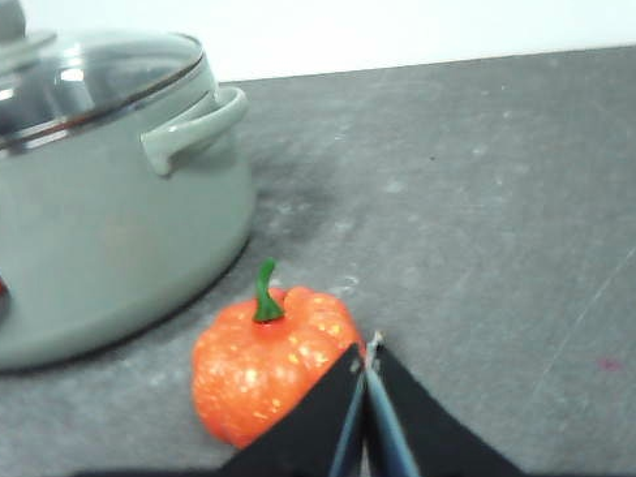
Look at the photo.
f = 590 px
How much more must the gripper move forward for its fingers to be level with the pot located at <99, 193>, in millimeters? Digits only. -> 178
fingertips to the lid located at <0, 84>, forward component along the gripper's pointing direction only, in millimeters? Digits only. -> 253
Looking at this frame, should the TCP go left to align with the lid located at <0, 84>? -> Yes
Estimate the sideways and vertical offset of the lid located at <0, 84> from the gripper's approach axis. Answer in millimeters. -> left by 221 and up by 34
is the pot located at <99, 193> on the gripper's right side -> No
